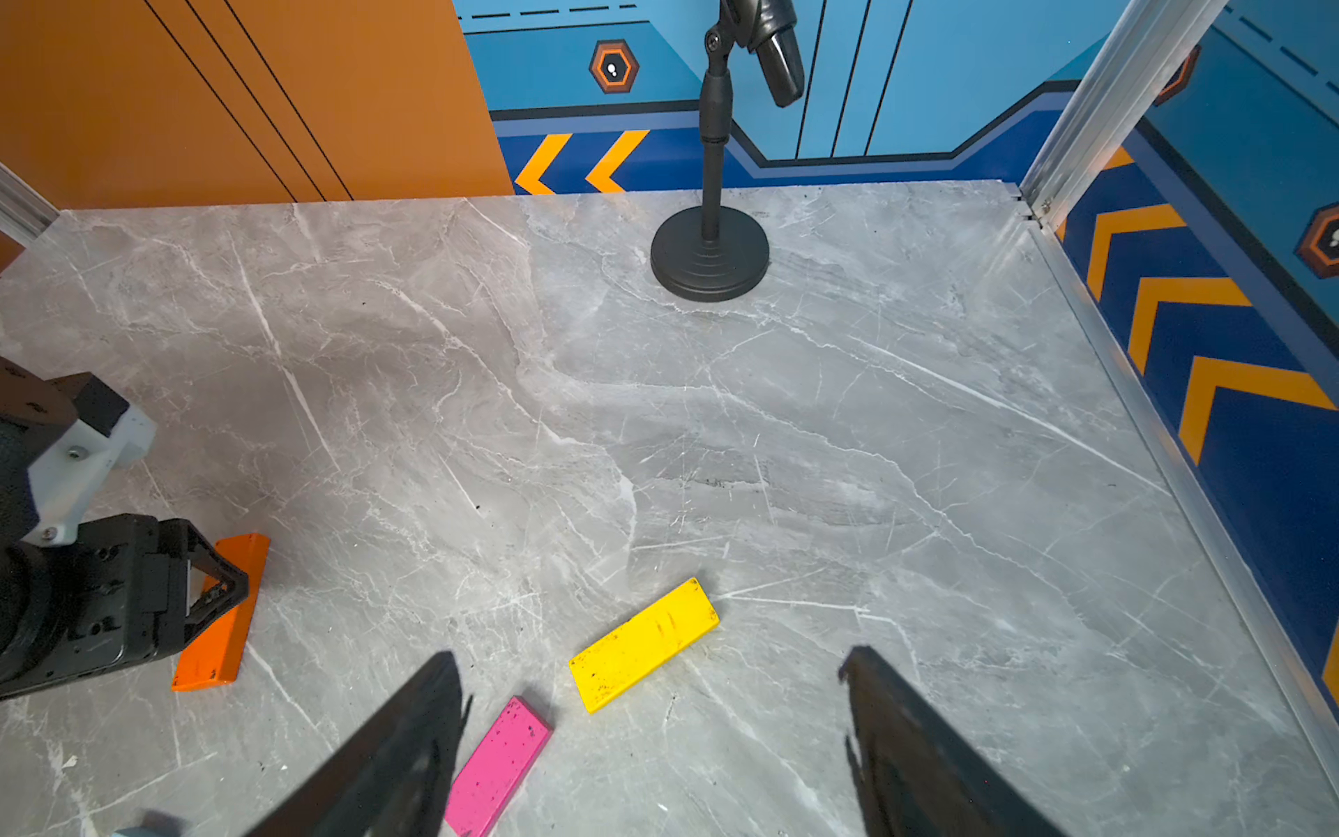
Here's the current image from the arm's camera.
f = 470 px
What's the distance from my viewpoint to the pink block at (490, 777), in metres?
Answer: 0.254m
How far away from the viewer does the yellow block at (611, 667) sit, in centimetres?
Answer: 27.6cm
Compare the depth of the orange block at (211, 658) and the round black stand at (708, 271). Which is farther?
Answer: the round black stand
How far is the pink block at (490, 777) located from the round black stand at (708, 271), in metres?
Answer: 0.378m
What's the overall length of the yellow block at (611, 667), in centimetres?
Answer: 9.0cm
